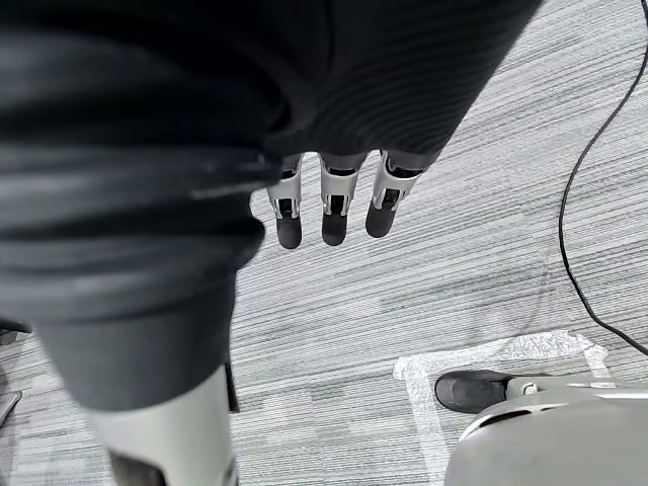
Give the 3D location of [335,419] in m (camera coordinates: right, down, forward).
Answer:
(0.039, 0.317, 0.587)

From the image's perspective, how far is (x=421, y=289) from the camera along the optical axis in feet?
1.869

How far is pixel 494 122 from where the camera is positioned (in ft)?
1.885

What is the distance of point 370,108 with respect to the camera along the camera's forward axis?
0.213ft

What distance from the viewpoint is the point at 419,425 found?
1.749 ft

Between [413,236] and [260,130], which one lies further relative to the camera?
[413,236]

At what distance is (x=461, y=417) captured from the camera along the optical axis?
1.683 feet

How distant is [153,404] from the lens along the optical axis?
5.6 centimetres

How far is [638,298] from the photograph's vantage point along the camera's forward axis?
460mm

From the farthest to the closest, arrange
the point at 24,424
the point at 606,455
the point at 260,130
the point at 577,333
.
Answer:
1. the point at 24,424
2. the point at 577,333
3. the point at 606,455
4. the point at 260,130

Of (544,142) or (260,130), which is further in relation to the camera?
(544,142)

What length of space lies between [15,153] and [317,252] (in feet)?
2.045

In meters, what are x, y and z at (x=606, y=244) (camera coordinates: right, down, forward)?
(0.469, -0.017, 0.486)

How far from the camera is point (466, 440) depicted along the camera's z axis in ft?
0.869

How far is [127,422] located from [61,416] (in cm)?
118.1

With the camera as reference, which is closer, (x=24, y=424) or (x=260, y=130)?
(x=260, y=130)

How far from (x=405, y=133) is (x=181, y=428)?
83mm

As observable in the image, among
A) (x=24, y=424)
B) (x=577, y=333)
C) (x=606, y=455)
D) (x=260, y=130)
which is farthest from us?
(x=24, y=424)

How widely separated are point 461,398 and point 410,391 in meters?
0.085

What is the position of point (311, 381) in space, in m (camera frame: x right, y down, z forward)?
(-0.009, 0.255, 0.616)

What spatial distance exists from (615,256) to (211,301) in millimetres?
651

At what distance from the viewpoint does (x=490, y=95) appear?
1.919 feet

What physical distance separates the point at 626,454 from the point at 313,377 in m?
0.501
